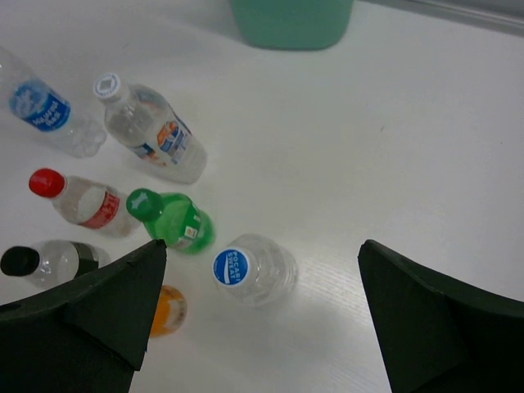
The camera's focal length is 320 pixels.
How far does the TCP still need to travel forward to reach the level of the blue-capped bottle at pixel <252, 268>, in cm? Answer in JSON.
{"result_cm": 3.3}
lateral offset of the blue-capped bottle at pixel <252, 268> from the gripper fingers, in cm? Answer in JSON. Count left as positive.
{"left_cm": 0.8}
